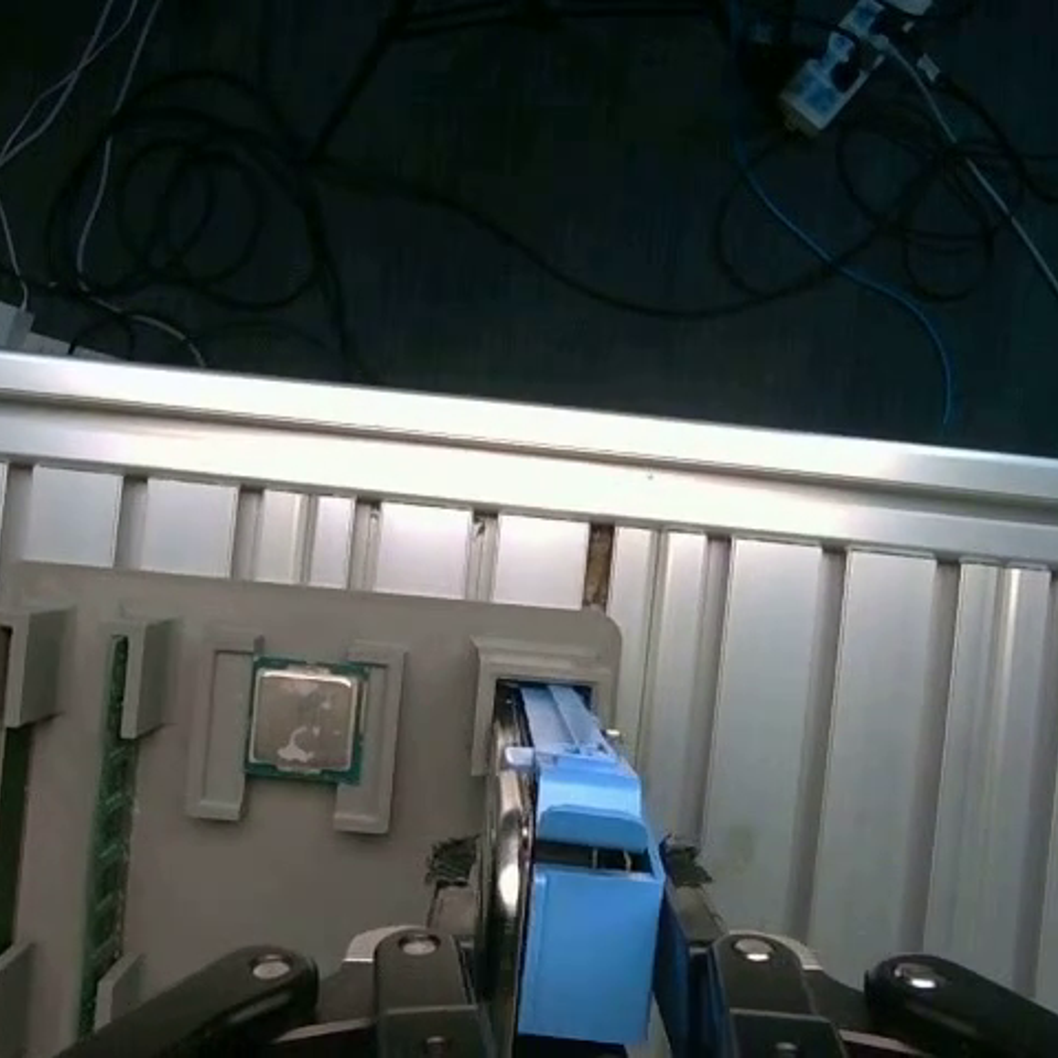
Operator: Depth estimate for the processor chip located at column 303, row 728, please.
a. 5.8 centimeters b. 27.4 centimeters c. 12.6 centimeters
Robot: b
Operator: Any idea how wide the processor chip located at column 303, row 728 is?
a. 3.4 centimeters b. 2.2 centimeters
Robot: a
